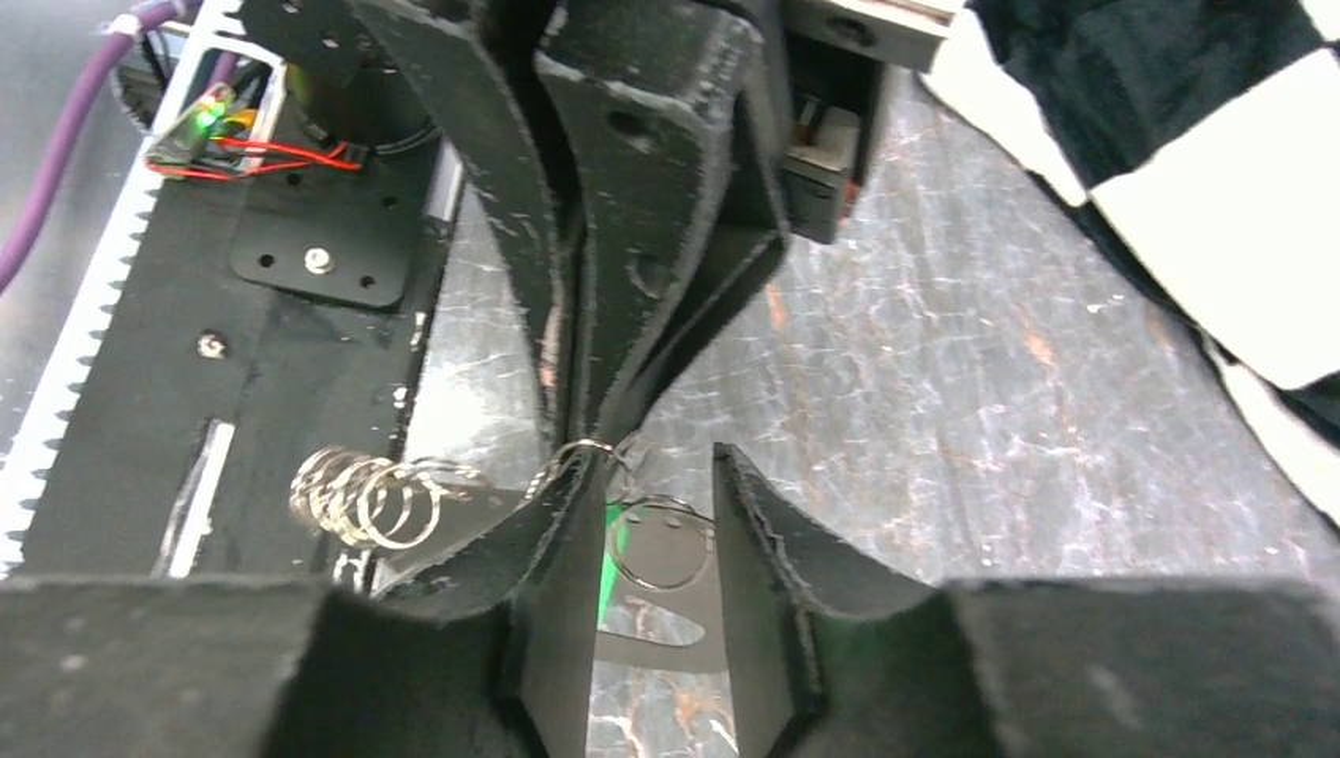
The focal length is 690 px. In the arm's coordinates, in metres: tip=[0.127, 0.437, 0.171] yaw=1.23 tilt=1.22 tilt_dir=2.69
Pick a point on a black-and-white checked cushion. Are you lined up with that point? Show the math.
Black-and-white checked cushion: at (1160, 101)
Where the gripper would land if it went straight down: (551, 528)
Gap right in the image ≈ 0.321 m
Gap up in the image ≈ 0.242 m
Image right, in the arm's axes = (cos(yaw), sin(yaw)) = (cos(1.23), sin(1.23)) = (0.334, 0.942)
Image up, in the arm's axes = (-sin(yaw), cos(yaw)) = (-0.942, 0.334)
Move = gap right × image right + gap up × image up = 0.321 × (0.334, 0.942) + 0.242 × (-0.942, 0.334) = (-0.121, 0.383) m
Target = tip + move = (0.127, 0.437) + (-0.121, 0.383) = (0.006, 0.820) m
Length of the move = √((-0.121)² + 0.383²) = 0.402 m
Lined up (within 0.02 m)? 0.402 ≥ 0.02, so no
